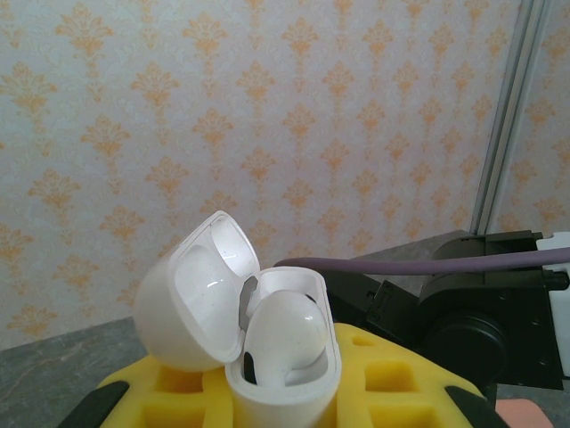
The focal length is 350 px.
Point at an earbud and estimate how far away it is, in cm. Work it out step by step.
Position in the image: (288, 334)
Endpoints: (285, 291), (285, 381)
Size in pixels = 381 - 291 = 90 px
Real size ≈ 1.6 cm
Depth = focal length * real size / size in pixels = 350 * 1.6 / 90 = 6.2 cm
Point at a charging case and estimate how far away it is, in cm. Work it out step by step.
Position in the image: (187, 300)
Endpoints: (164, 256), (333, 395)
Size in pixels = sqrt((333 - 164)^2 + (395 - 256)^2) = 219 px
Real size ≈ 3.9 cm
Depth = focal length * real size / size in pixels = 350 * 3.9 / 219 = 6.2 cm
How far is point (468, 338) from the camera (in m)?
0.166
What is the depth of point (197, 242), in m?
0.078
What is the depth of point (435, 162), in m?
0.729
